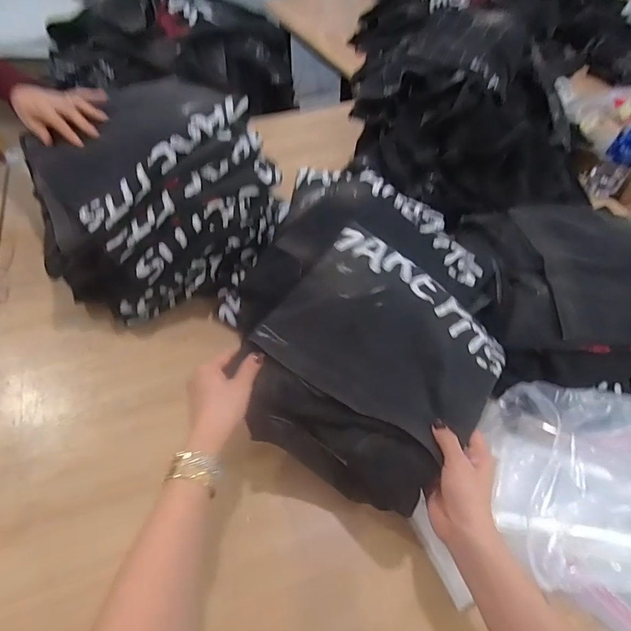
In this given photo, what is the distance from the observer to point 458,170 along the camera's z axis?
74.7 centimetres

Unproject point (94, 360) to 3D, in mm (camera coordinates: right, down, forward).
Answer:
(-343, 69, 632)

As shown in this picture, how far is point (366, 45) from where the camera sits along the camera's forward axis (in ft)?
4.50

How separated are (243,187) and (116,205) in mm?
173

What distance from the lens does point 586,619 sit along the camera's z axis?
0.43 metres

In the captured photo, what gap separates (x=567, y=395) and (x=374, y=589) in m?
0.31

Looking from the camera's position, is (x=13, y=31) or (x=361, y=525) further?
(x=13, y=31)

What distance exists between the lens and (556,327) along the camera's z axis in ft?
1.74

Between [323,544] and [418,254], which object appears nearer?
[323,544]

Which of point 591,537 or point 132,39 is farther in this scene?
point 132,39

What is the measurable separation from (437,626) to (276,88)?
3.739 ft

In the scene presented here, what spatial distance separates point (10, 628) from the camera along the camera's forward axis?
1.383 ft

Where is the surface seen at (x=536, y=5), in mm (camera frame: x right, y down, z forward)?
(620, -870, 1144)

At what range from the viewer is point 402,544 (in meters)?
0.47

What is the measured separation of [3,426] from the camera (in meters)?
0.56

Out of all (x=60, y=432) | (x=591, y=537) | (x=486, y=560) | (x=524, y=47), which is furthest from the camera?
(x=524, y=47)

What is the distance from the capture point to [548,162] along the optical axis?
777 mm

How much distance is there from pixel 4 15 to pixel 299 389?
248.0cm

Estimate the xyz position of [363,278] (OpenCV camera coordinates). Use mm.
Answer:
(61, -48, 519)

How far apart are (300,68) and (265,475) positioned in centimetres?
262.3

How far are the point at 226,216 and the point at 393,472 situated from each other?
1.339 ft

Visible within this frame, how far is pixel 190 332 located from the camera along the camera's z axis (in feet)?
2.14

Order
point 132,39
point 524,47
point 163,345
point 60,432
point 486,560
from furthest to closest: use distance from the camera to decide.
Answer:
point 132,39, point 524,47, point 163,345, point 60,432, point 486,560
